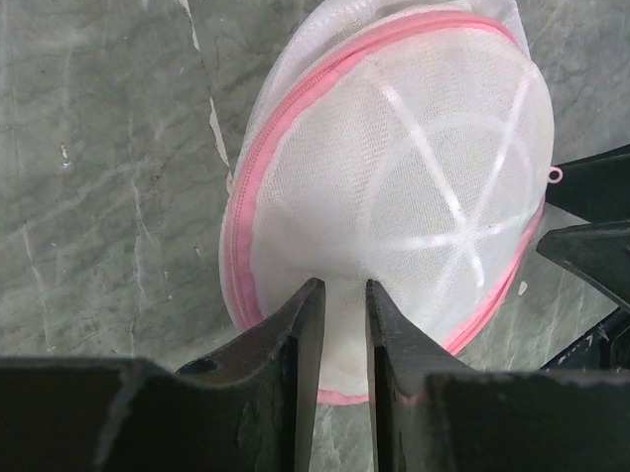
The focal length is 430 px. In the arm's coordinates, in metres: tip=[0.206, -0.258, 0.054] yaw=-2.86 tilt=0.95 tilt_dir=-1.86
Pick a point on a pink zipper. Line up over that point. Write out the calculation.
Pink zipper: at (429, 21)
Going straight down, the gripper lands at: (344, 286)
Offset right in the picture ≈ 0.027 m
Offset up in the picture ≈ 0.091 m
Picture right, in the arm's axes = (cos(yaw), sin(yaw)) = (cos(-2.86), sin(-2.86)) = (-0.961, -0.278)
Picture up, in the arm's axes = (-sin(yaw), cos(yaw)) = (0.278, -0.961)
Move = offset right × picture right + offset up × picture up = 0.027 × (-0.961, -0.278) + 0.091 × (0.278, -0.961) = (-0.001, -0.095) m
Target = tip + move = (0.206, -0.258) + (-0.001, -0.095) = (0.205, -0.353) m
Length of the move = √((-0.001)² + (-0.095)²) = 0.095 m
Lined up before moving (within 0.02 m)? 0.095 ≥ 0.02, so no
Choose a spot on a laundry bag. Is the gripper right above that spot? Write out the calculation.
Laundry bag: at (393, 169)
Going straight down, the gripper lands at: (344, 286)
Offset right in the picture ≈ 0.013 m
Offset up in the picture ≈ 0.041 m
Picture right, in the arm's axes = (cos(yaw), sin(yaw)) = (cos(-2.86), sin(-2.86)) = (-0.961, -0.278)
Picture up, in the arm's axes = (-sin(yaw), cos(yaw)) = (0.278, -0.961)
Move = offset right × picture right + offset up × picture up = 0.013 × (-0.961, -0.278) + 0.041 × (0.278, -0.961) = (-0.001, -0.043) m
Target = tip + move = (0.206, -0.258) + (-0.001, -0.043) = (0.205, -0.301) m
Length of the move = √((-0.001)² + (-0.043)²) = 0.043 m
Lined up (within 0.02 m)? 0.043 ≥ 0.02, so no
